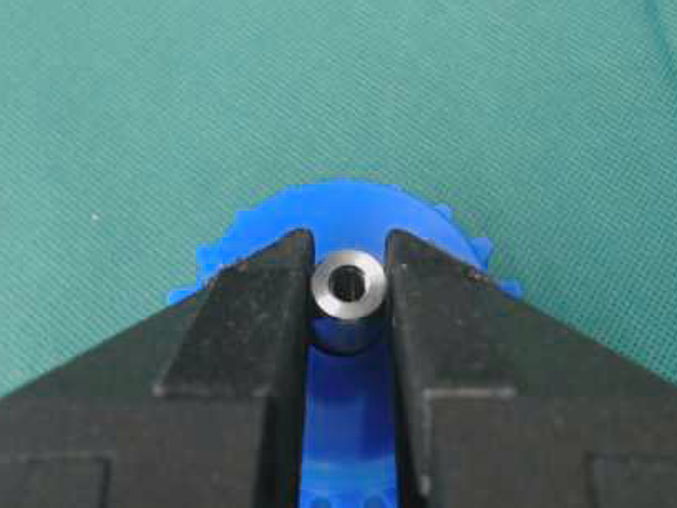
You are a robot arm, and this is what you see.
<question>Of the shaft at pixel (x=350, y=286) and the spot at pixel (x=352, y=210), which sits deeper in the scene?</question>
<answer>the spot at pixel (x=352, y=210)</answer>
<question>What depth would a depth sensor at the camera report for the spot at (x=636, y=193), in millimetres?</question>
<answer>about 229mm</answer>
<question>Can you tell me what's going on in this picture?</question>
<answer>Two dark gripper fingers are positioned on either side of a small hollow metal cylinder, with a round blue piece with a bumpy edge behind it on a green textured surface.</answer>
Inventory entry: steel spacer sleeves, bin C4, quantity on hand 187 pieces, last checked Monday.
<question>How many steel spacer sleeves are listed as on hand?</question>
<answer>187 pieces</answer>
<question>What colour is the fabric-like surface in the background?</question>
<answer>The surface is green with a slightly bluish tint.</answer>
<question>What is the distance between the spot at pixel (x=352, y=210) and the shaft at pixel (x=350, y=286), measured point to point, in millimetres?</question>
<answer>about 32mm</answer>
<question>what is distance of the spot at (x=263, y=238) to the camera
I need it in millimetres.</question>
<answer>about 179mm</answer>
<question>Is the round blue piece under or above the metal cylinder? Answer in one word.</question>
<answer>Under</answer>
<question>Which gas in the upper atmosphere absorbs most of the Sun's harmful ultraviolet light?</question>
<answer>Ozone</answer>
